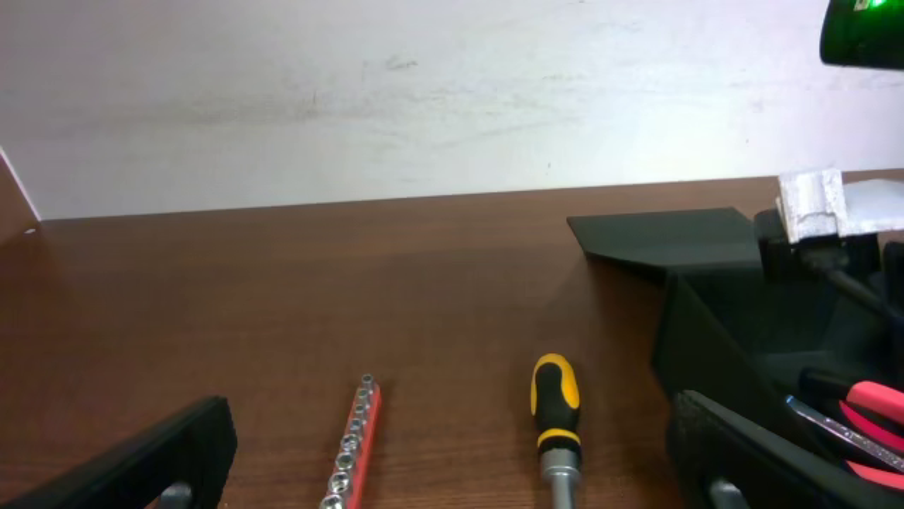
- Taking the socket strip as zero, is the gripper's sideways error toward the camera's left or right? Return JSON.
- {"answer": "right"}
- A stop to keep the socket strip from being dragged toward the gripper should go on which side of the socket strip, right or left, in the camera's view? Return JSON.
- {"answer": "right"}
